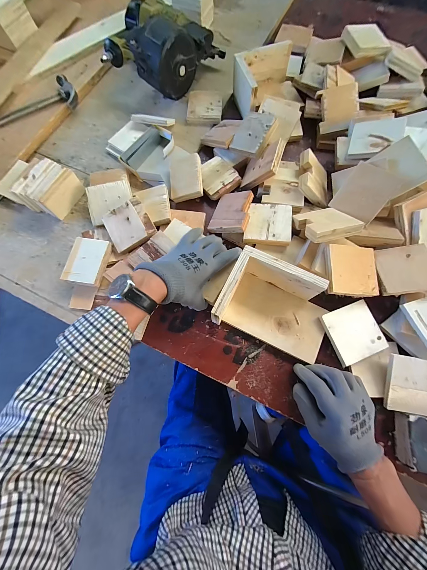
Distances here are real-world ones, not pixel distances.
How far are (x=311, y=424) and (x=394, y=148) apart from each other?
50.9 centimetres

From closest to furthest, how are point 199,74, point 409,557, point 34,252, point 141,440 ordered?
point 409,557
point 34,252
point 199,74
point 141,440

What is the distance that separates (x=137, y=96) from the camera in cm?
58.5

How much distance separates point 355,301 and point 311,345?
0.119m

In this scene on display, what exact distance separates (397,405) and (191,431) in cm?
37.3

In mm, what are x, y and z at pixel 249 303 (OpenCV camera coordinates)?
(67, 35, 408)

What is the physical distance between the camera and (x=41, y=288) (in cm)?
44.2

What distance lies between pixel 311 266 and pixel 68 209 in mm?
521

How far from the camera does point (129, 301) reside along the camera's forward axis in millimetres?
290

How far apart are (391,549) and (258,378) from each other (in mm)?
243

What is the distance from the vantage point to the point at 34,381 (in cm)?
23.8

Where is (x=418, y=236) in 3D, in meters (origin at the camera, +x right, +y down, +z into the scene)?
(0.381, -0.090, 0.409)

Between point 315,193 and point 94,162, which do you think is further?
point 94,162

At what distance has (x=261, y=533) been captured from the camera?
285mm

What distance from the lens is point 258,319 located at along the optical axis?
0.398 meters

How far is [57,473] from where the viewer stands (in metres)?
0.222

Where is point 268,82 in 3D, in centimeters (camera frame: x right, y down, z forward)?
(14.0, -51.3, 55.6)

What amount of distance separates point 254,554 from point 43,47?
3.653 feet

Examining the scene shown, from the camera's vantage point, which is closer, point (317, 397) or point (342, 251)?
point (317, 397)

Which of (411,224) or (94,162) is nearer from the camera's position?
(411,224)

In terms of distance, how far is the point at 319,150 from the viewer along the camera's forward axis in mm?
523

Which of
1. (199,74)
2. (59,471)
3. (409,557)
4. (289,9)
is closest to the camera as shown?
(59,471)

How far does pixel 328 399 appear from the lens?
1.054 ft
